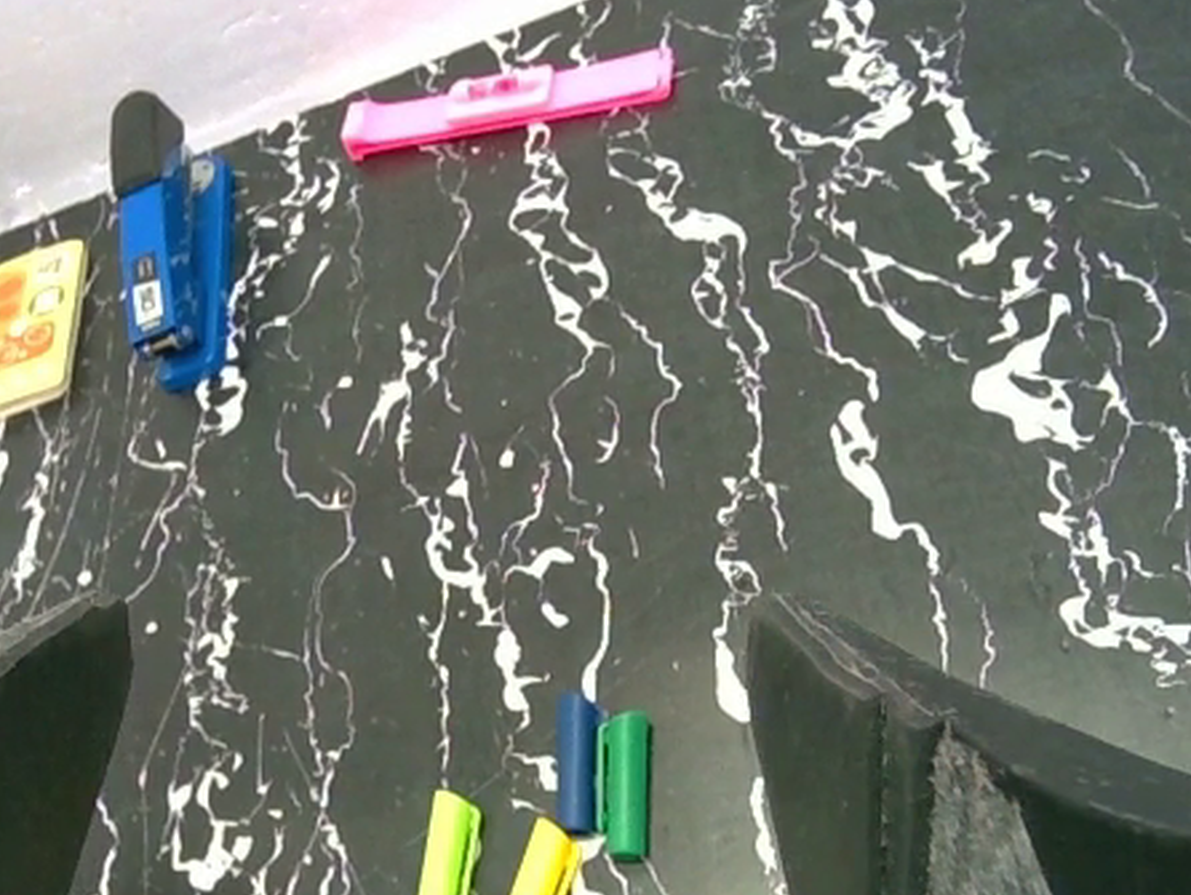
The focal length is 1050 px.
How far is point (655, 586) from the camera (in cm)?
34.1
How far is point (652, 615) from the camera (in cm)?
33.7
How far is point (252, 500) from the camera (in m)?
0.425
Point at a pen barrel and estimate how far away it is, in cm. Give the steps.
Pixel: (626, 738)
Endpoints: (626, 714), (626, 858)
Apparent size = 858 - 714 = 144 px
True size ~ 4.1 cm
Depth = focal length * true size / apparent size = 1050 * 4.1 / 144 = 29.9 cm
